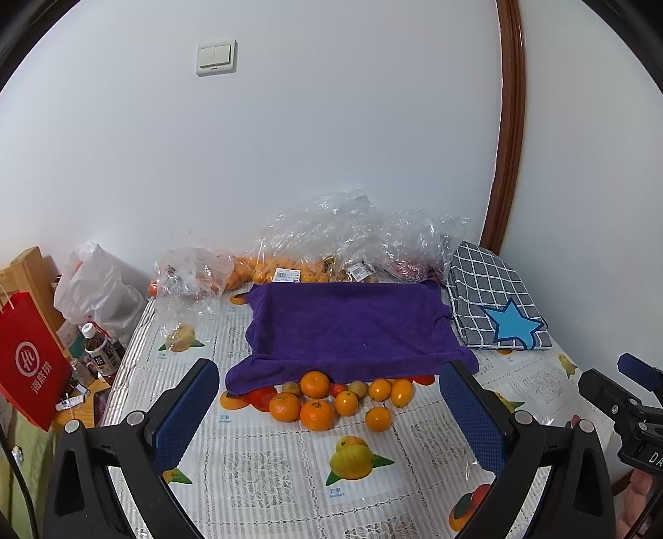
- the purple towel at pixel [348, 327] distance from viewpoint (meters): 0.471
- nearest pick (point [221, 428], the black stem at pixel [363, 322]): No black stem in view
